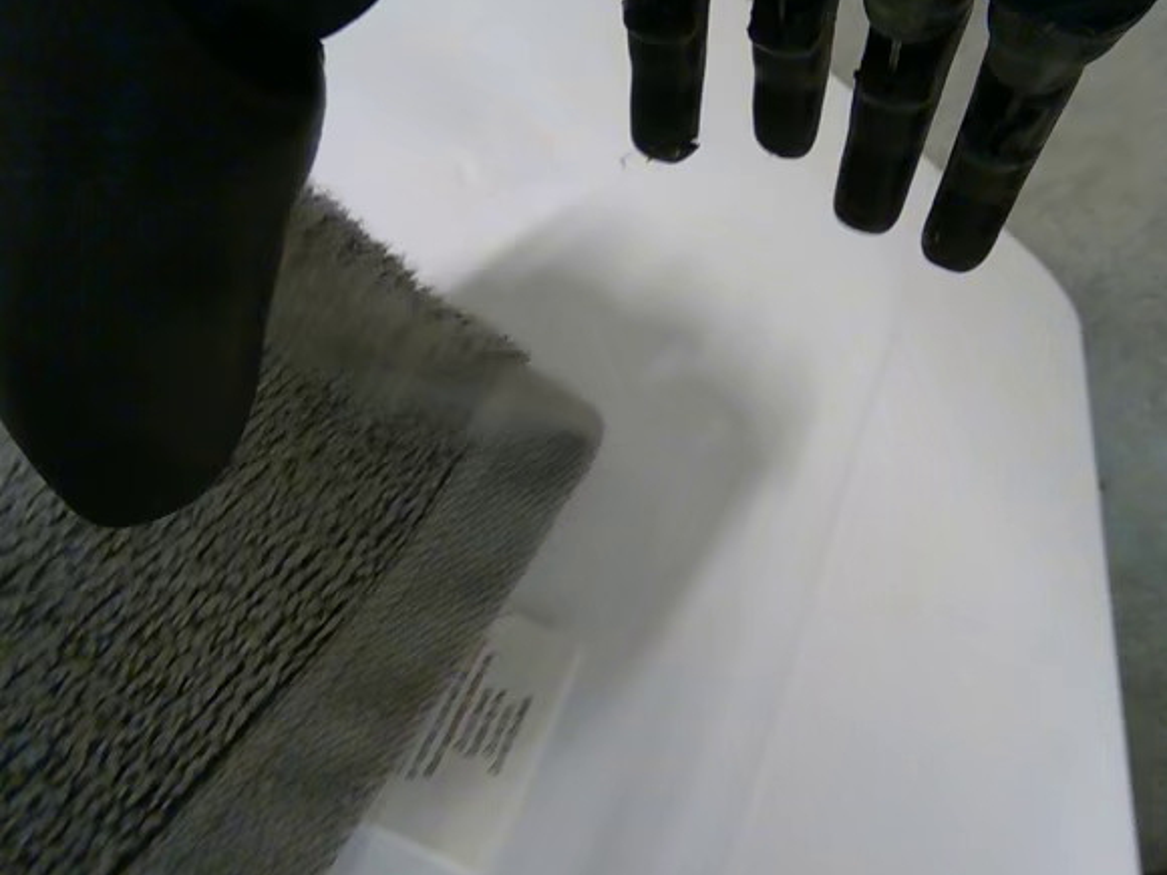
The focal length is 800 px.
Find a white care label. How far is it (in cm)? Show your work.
Position in the image: (457, 791)
Edge pixels: (426, 848), (546, 629)
Size in the image = √((546 - 426)² + (848 - 629)²) = 250 px
Actual size ≈ 4.5 cm
Distance = focal length × actual size / size in the image = 800 × 4.5 / 250 = 14.4 cm
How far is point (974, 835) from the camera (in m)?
0.199
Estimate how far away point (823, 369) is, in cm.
28.3
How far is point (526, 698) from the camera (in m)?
0.150
